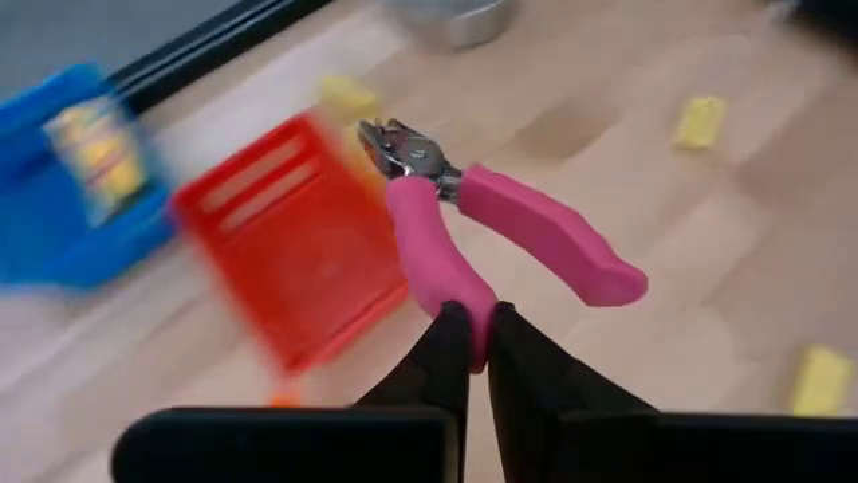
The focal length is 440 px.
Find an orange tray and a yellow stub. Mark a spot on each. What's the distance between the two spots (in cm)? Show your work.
Orange tray: pixel (290, 227), depth ~ 33.4 cm
Yellow stub: pixel (699, 128), depth ~ 35.9 cm
Difference in the image plane ~ 34.2 cm
Depth difference = 35.9 - 33.4 = 2.5 cm
Straight-line distance = sqrt(difference in the image plane**2 + depth difference**2) = sqrt(34.2**2 + 2.5**2) = 34.3 cm
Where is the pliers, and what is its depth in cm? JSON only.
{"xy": [528, 216], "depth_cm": 14.2}
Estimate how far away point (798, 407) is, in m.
0.270
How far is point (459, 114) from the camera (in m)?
0.377
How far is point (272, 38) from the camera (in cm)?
42.2
